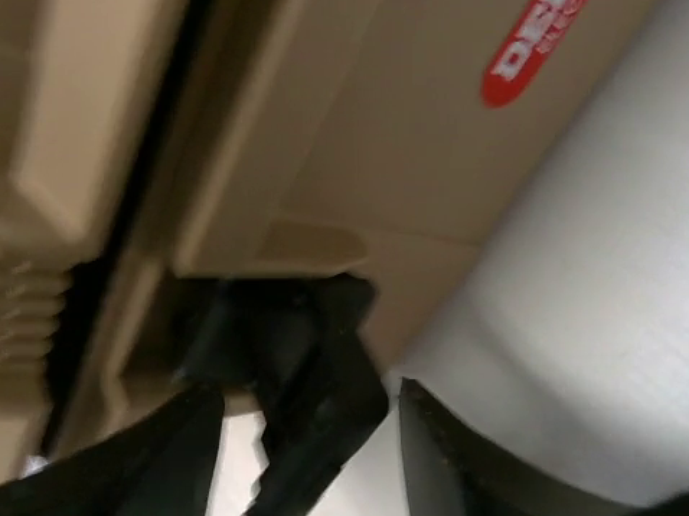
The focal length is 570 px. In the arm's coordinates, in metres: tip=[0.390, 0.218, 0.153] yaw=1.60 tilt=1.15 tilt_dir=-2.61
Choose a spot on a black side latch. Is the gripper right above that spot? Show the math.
Black side latch: pixel (313, 405)
Spot straight below the gripper: (320, 389)
Offset right in the image ≈ -0.001 m
Offset up in the image ≈ -0.005 m
Image right, in the arm's axes = (cos(yaw), sin(yaw)) = (cos(1.60), sin(1.60)) = (-0.029, 1.000)
Image up, in the arm's axes = (-sin(yaw), cos(yaw)) = (-1.000, -0.029)
Move = offset right · image right + offset up · image up = -0.001 · (-0.029, 1.000) + (-0.005) · (-1.000, -0.029) = (0.005, -0.001) m
New position = tip + move = (0.390, 0.218) + (0.005, -0.001) = (0.395, 0.217) m
Length of the move = √(0.005² + (-0.001)²) = 0.005 m
Lined up (within 0.02 m)? 0.005 < 0.02, so yes
